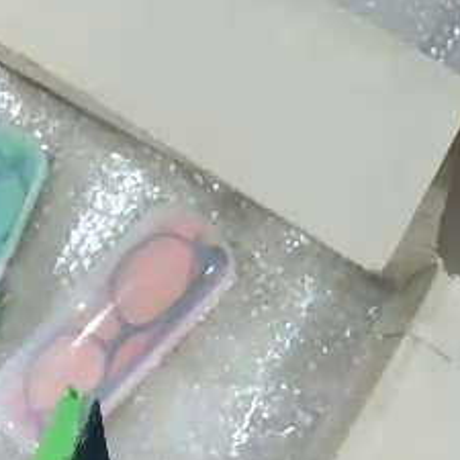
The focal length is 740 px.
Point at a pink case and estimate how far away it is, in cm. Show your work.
Location: (168, 272)
Edges: (71, 293), (152, 369)
Size in the image = sqrt((152 - 71)^2 + (369 - 293)^2) = 111 px
Real size ≈ 6.5 cm
Distance from the camera = focal length * real size / size in the image = 740 * 6.5 / 111 = 43.3 cm
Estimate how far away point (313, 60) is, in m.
0.350
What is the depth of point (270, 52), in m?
0.347
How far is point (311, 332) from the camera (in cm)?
42.2
